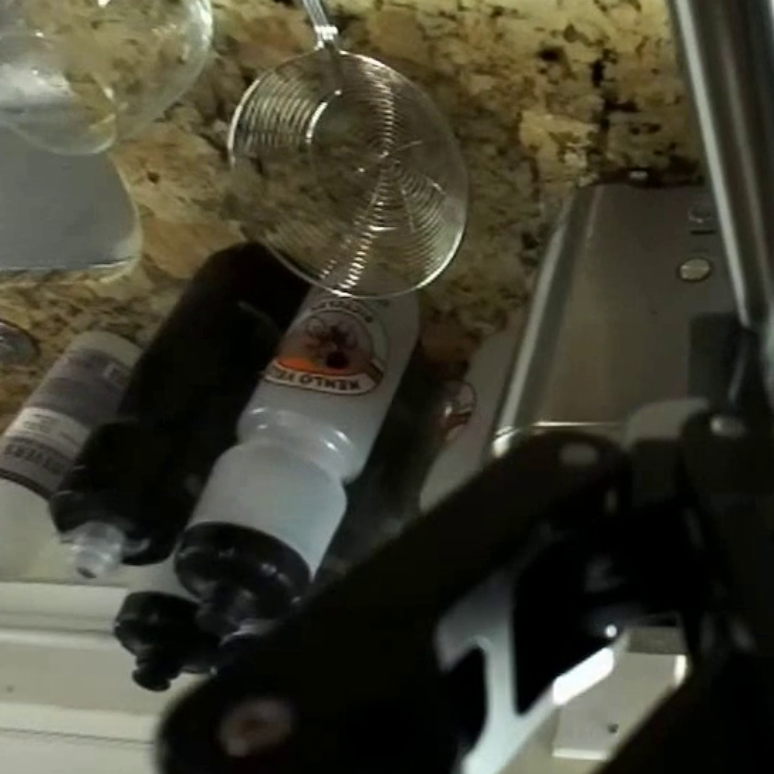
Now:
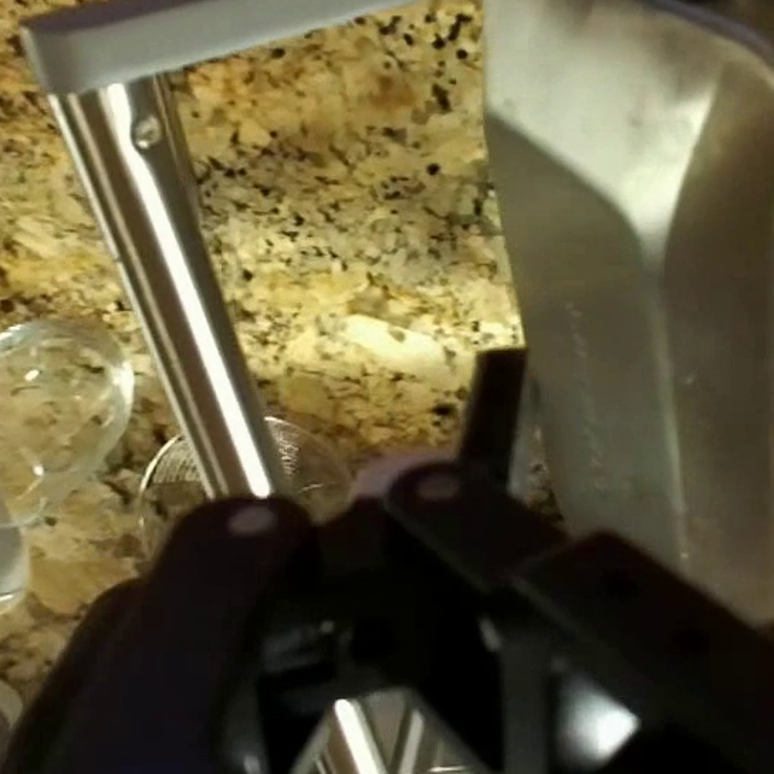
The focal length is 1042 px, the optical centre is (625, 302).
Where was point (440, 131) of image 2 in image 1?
out of view
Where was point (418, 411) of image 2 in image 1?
[522, 55]
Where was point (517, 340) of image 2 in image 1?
out of view
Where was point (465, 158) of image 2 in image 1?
out of view
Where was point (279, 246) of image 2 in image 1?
out of view
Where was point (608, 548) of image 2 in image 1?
on the gripper
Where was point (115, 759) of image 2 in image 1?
on the gripper
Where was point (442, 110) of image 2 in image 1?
out of view
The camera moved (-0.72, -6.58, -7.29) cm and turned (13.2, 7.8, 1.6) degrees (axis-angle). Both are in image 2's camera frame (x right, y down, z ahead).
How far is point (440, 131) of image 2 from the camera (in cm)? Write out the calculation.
Same point in image 1: out of view, so can't triangulate
Depth ≈ 53.0 cm
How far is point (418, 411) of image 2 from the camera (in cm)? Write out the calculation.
Same point in image 1: (522, 55)
Lens distortion: small
With the camera's turn undone = (522, 55) rotated by (-13.2, -7.8, -1.6) degrees = (377, 302)
Shift in y = 302 - 411 = -109 px
Pixels from centre = 302 - 302 = 0 px
Depth = (focal length × move down - pixels from centre × move ahead) / shift = (1042 × (-6.58) - 0 × (-7.29)) / (-109) = (-6856.36 - 0) / (-109) = -6856.36 / (-109) = 62.9 cm
